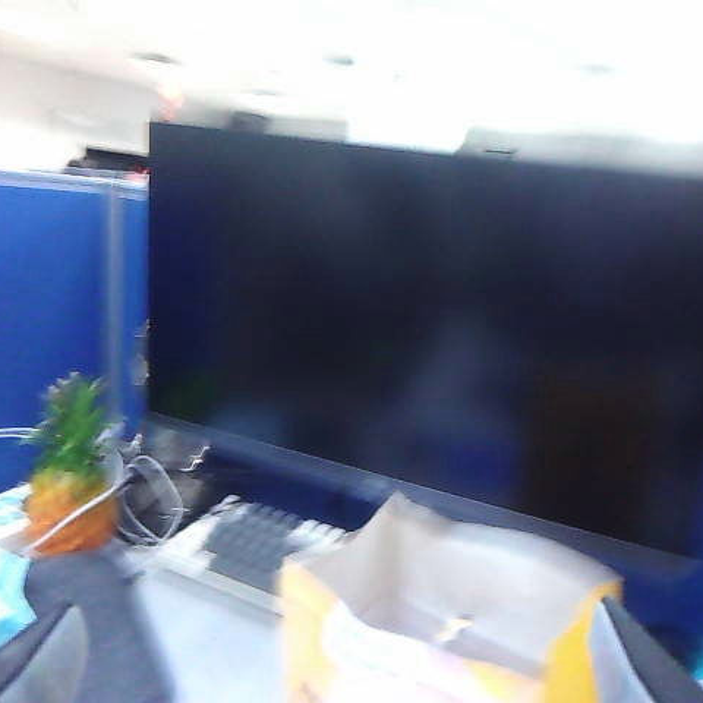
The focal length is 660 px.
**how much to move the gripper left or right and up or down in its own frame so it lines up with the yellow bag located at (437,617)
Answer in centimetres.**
It's 2.7 centimetres right and 27.6 centimetres down.

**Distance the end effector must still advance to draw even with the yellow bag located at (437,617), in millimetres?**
204 millimetres.

